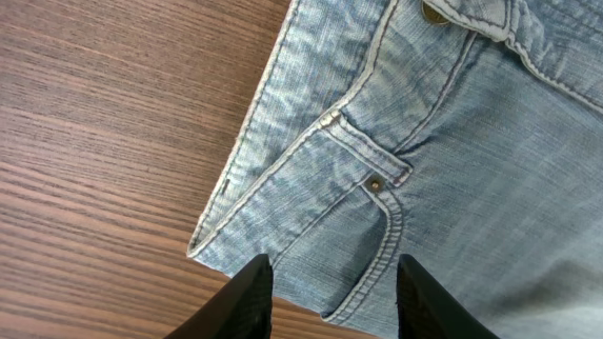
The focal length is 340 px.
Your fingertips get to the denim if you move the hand 7.9 centimeters to the right, 1.7 centimeters up and 8.6 centimeters forward.
